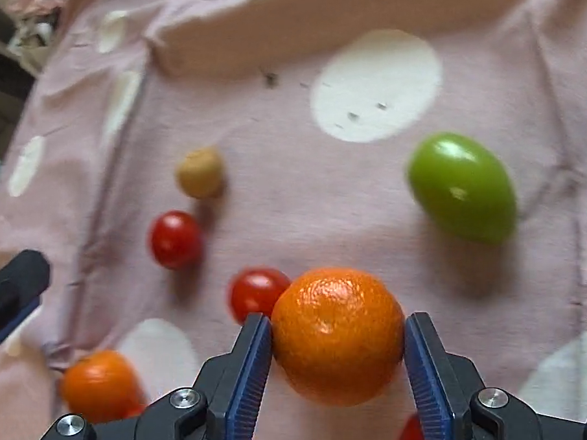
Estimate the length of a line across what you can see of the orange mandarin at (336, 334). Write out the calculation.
Real size ~ 4.5 cm
Endpoints: (331, 406), (342, 267)
Apparent size = sqrt((342 - 331)**2 + (406 - 267)**2) = 139 px
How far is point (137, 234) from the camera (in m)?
0.22
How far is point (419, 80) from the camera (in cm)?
18.8
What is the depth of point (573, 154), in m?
0.13
